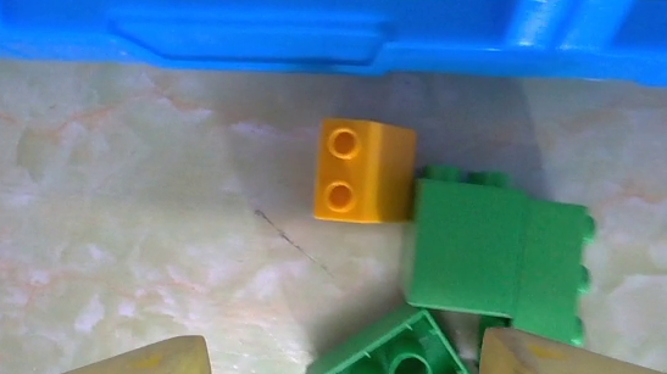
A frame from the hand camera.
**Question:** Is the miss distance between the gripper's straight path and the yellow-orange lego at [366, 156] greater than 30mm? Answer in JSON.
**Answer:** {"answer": false}

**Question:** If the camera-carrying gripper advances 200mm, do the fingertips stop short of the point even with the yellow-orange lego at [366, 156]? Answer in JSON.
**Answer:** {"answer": false}

